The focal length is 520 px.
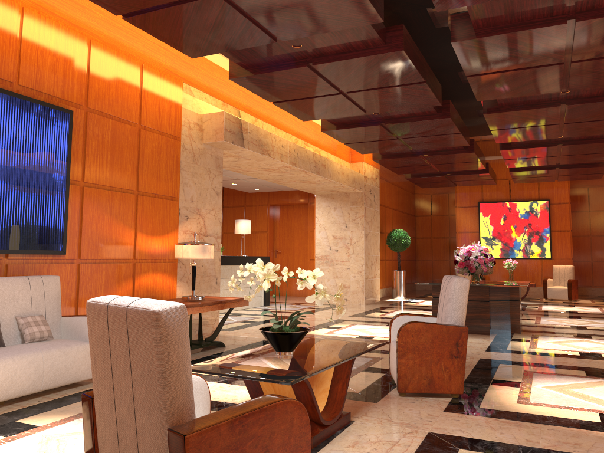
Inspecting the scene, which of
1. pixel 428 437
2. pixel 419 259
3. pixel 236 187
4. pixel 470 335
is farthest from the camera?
pixel 419 259

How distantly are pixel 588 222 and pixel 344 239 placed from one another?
29.6 feet

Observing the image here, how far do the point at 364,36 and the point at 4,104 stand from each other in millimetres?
3459

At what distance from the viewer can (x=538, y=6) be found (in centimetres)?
469

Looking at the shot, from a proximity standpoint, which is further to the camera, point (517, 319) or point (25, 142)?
point (517, 319)

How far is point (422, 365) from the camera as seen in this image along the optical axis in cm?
421

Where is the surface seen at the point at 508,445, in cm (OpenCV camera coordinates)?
(125, 144, 315)

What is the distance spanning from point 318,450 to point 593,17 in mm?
4367

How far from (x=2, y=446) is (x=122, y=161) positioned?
3.49 m

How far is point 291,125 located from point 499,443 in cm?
762

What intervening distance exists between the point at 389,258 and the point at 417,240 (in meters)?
3.57

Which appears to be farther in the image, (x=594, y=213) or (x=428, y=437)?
(x=594, y=213)

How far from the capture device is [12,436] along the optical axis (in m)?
3.24

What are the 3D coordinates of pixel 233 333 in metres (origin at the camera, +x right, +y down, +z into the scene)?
(-1.01, 1.89, 7.70)

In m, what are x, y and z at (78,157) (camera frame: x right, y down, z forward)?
(-2.31, -0.49, 5.40)

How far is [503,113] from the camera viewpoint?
307 inches

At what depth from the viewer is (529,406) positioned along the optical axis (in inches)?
157

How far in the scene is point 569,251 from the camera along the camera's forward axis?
15.0 m

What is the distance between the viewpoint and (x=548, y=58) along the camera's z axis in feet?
18.5

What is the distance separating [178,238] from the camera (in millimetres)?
6887

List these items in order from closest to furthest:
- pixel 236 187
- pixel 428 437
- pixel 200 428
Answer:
pixel 200 428 → pixel 428 437 → pixel 236 187

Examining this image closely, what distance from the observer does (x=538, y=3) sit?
4639mm
